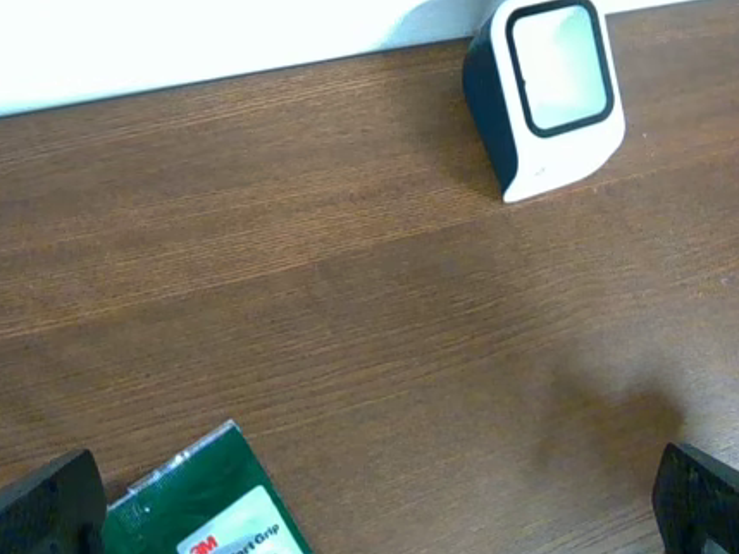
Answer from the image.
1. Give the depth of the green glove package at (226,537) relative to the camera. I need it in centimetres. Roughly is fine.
34 centimetres
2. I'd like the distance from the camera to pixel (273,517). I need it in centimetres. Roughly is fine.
35 centimetres
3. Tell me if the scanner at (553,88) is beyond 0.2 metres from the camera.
yes
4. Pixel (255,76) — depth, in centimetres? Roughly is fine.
41 centimetres
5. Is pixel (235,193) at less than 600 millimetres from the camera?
yes
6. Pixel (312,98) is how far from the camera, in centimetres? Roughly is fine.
42 centimetres
